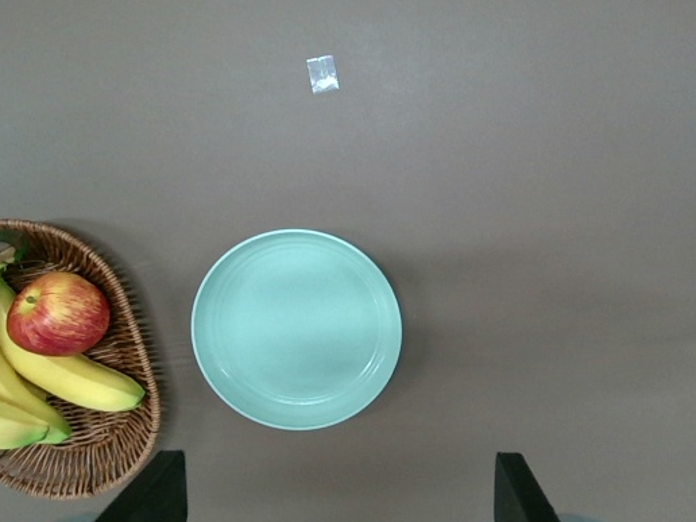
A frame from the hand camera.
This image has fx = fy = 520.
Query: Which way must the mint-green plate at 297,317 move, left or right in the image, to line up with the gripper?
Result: right
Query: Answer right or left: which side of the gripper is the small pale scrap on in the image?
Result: left
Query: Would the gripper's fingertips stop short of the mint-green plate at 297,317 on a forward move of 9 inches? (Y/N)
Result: Y
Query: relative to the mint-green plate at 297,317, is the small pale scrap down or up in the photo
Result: up
